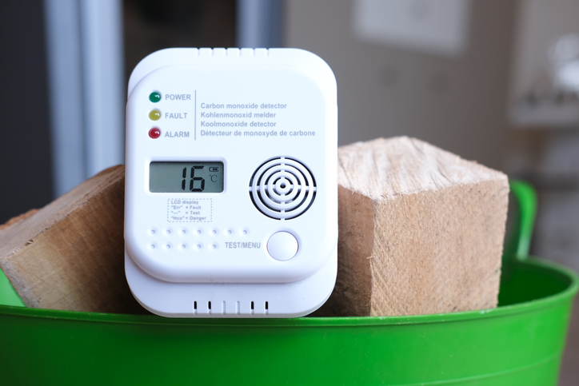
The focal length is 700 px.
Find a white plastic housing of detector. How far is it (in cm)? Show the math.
Pixel: (259, 183)
Endpoints: (230, 315), (235, 49)
Size in the image = sqrt((235 - 230)^2 + (315 - 49)^2) = 266 px
Actual size ≈ 11.8 cm
Distance = focal length * actual size / size in the image = 700 * 11.8 / 266 = 31.1 cm
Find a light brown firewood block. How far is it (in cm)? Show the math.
Pixel: (416, 231)
Endpoints: (406, 314), (427, 143)
Size in the image = sqrt((427 - 406)^2 + (314 - 143)^2) = 172 px
Actual size ≈ 8.7 cm
Distance = focal length * actual size / size in the image = 700 * 8.7 / 172 = 35.4 cm
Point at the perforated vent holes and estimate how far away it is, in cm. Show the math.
Pixel: (282, 189)
Endpoints: (249, 189), (316, 189)
Size in the image = 316 - 249 = 67 px
Actual size ≈ 2.9 cm
Distance = focal length * actual size / size in the image = 700 * 2.9 / 67 = 30.3 cm
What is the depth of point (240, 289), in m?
0.307
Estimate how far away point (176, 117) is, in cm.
31.5
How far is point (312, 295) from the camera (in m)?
0.311
